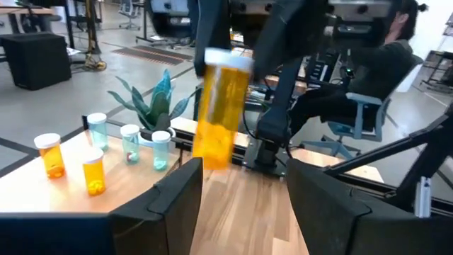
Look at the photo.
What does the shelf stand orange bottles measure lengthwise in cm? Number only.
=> 6.6
